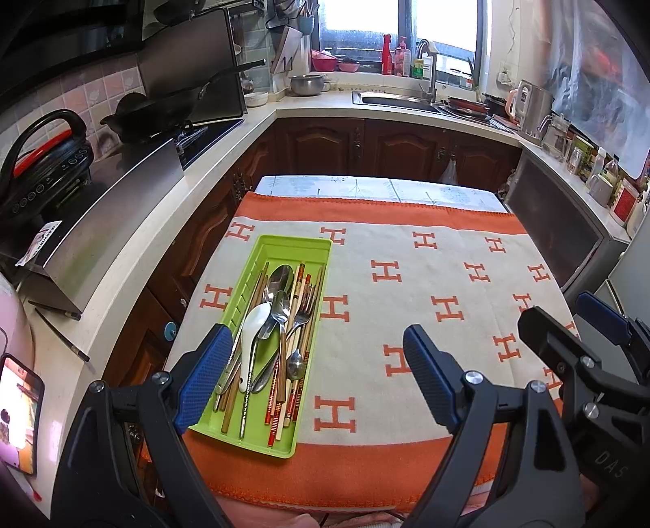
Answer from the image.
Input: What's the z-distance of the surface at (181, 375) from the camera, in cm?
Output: About 7.3 cm.
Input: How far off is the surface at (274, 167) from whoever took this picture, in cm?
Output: The camera is 98.8 cm from the surface at (274, 167).
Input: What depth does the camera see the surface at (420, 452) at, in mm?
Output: Its depth is about 199 mm.
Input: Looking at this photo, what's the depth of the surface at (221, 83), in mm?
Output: Around 696 mm.
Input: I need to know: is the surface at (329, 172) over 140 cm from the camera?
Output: nope
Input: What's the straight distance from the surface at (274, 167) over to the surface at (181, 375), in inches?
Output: My estimate is 39.8 in.
